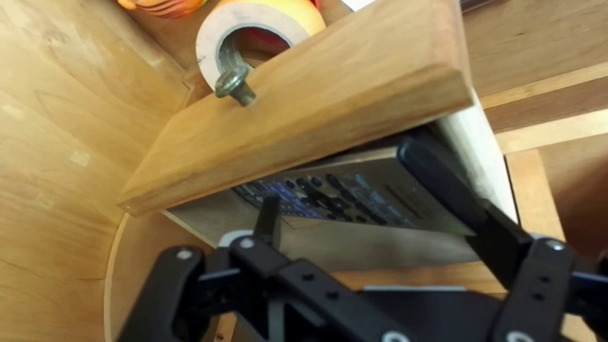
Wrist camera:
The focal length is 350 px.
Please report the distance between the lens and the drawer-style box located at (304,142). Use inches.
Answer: 5.4 in
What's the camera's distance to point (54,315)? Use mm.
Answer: 259 mm
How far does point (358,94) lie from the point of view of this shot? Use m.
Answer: 0.123 m
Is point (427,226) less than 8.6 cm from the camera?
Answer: nope
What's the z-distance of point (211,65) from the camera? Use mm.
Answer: 330 mm
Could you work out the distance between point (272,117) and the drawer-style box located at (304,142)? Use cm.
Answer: 2.4 cm
